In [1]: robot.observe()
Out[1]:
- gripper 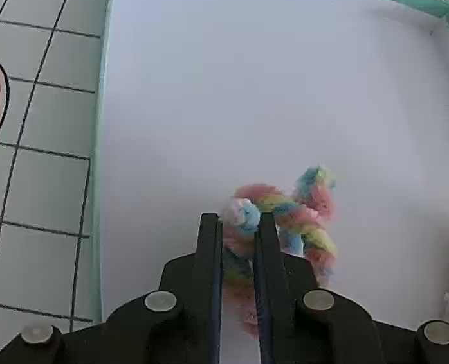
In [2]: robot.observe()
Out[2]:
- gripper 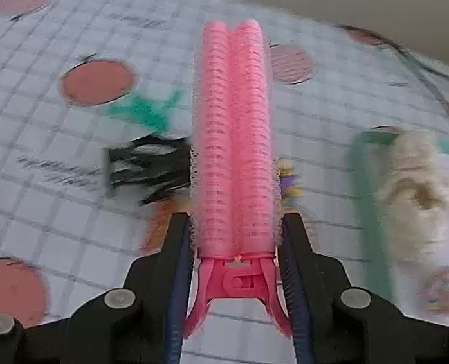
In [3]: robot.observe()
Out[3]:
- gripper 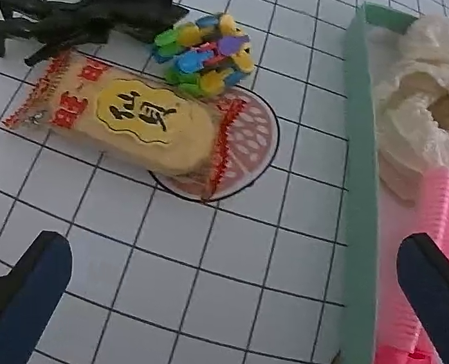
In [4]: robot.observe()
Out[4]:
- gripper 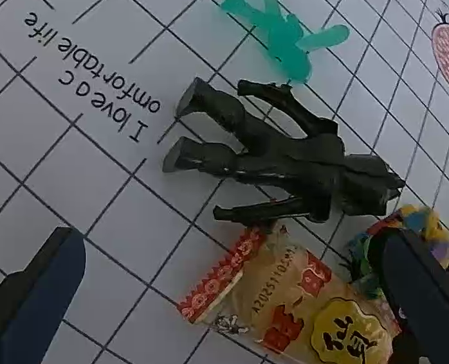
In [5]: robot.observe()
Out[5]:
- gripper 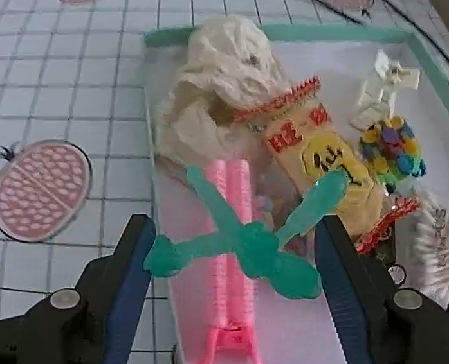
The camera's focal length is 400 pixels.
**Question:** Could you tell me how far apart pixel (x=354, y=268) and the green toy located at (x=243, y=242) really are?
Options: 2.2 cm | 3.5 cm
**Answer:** 3.5 cm

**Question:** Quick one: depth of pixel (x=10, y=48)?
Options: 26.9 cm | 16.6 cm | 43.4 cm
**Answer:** 26.9 cm

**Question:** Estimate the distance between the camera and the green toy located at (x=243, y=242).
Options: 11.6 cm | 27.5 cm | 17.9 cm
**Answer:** 11.6 cm

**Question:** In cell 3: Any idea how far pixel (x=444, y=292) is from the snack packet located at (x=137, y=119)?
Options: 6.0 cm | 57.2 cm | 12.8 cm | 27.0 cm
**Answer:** 12.8 cm

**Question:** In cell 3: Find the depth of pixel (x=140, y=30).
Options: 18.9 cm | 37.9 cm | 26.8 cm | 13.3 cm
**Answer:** 18.9 cm

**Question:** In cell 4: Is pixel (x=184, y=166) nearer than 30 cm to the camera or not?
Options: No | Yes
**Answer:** Yes

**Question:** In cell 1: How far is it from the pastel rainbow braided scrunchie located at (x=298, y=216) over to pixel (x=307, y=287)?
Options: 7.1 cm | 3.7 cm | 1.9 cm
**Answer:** 3.7 cm

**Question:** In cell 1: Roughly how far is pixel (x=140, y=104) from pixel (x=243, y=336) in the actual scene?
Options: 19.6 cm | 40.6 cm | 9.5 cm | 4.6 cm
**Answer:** 9.5 cm

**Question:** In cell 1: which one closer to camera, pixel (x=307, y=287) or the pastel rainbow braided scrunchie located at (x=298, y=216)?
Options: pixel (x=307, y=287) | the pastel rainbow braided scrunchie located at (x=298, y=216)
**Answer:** pixel (x=307, y=287)

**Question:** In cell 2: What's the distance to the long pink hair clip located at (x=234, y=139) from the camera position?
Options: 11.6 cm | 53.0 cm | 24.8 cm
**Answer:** 11.6 cm

